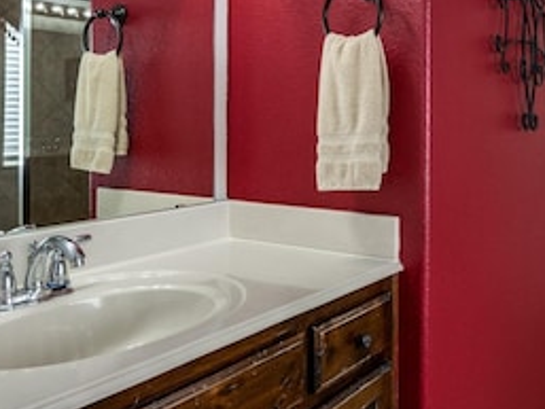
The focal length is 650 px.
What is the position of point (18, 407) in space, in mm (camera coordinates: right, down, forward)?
(-272, 219, 809)

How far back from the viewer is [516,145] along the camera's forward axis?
183 cm

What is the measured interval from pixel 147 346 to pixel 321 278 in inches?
17.9

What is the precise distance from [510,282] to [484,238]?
0.25 metres

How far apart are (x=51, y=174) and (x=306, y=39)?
653 mm

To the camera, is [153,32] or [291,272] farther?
[153,32]

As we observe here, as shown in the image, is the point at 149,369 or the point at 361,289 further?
the point at 361,289

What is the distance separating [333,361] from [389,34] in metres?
0.72

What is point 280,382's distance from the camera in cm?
116

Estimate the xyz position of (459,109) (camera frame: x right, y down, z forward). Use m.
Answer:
(0.46, -0.23, 1.53)

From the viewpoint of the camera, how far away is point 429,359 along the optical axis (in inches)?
58.6

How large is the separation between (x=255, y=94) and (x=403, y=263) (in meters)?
0.59

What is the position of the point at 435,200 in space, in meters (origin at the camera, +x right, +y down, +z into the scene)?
(0.38, -0.01, 1.46)

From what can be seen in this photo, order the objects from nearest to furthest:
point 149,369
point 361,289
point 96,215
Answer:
point 149,369, point 361,289, point 96,215

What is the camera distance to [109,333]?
4.45 ft

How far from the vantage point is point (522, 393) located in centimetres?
198

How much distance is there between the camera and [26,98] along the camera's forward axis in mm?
1477

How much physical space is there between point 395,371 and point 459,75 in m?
0.71

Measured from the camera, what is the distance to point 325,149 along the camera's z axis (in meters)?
1.44

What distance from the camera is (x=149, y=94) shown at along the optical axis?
1.73 meters

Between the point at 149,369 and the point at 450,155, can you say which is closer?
the point at 149,369

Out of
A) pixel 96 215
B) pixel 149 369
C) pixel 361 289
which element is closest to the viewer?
pixel 149 369

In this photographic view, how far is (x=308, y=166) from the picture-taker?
5.33 feet
